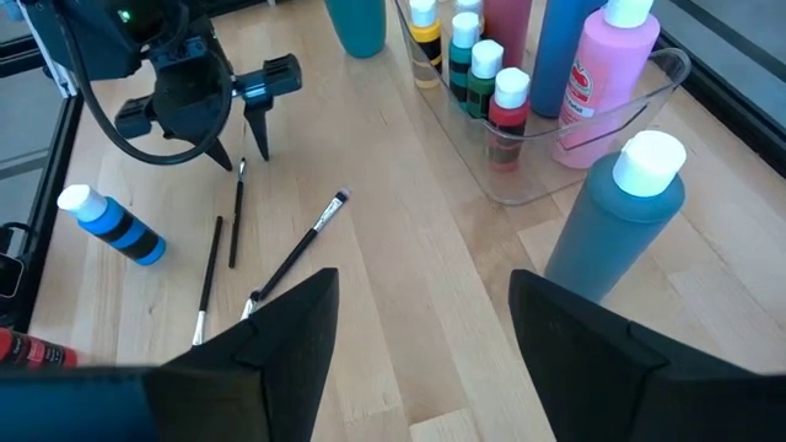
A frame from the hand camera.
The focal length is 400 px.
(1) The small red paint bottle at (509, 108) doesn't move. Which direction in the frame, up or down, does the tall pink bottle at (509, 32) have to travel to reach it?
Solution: down
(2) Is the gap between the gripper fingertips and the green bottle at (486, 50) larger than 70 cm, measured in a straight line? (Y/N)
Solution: N
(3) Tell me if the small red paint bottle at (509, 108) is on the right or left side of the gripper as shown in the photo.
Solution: right
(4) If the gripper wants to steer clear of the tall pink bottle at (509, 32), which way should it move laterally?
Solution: left
